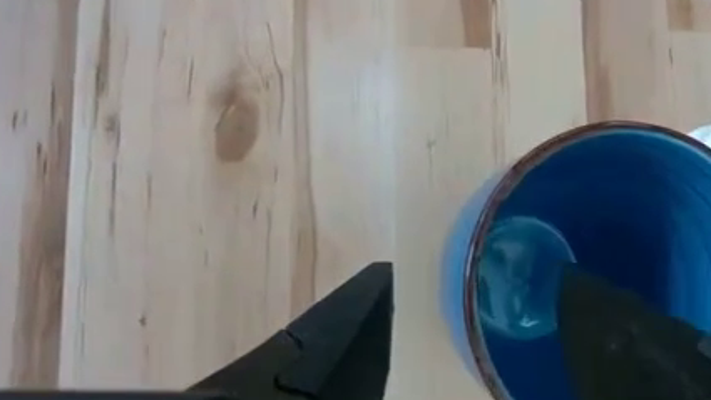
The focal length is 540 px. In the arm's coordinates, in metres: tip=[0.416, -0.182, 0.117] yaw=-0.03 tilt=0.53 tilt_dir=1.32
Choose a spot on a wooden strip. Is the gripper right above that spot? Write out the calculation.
Wooden strip: at (4, 221)
Where the gripper would land: (465, 288)
Error right in the image ~ -0.166 m
Error up in the image ~ 0.026 m
Image right, in the arm's axes = (cos(yaw), sin(yaw)) = (cos(-0.03), sin(-0.03)) = (1.000, -0.030)
Image up, in the arm's axes = (-sin(yaw), cos(yaw)) = (0.030, 1.000)
Move = error right * image right + error up * image up = -0.166 * (1.000, -0.030) + 0.026 * (0.030, 1.000) = (-0.165, 0.031) m
New position = tip + move = (0.416, -0.182) + (-0.165, 0.031) = (0.251, -0.151) m
Distance to move = sqrt((-0.165)**2 + 0.031**2) = 0.168 m
Lined up (within 0.02 m)? 0.168 >= 0.02, so no
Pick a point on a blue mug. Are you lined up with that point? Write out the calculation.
Blue mug: at (624, 203)
Where the gripper would land: (465, 288)
Error right in the image ~ 0.063 m
Error up in the image ~ 0.028 m
Image right, in the arm's axes = (cos(yaw), sin(yaw)) = (cos(-0.03), sin(-0.03)) = (1.000, -0.030)
Image up, in the arm's axes = (-sin(yaw), cos(yaw)) = (0.030, 1.000)
Move = error right * image right + error up * image up = 0.063 * (1.000, -0.030) + 0.028 * (0.030, 1.000) = (0.064, 0.026) m
New position = tip + move = (0.416, -0.182) + (0.064, 0.026) = (0.480, -0.156) m
Distance to move = sqrt(0.064**2 + 0.026**2) = 0.069 m
Lined up (within 0.02 m)? 0.069 >= 0.02, so no
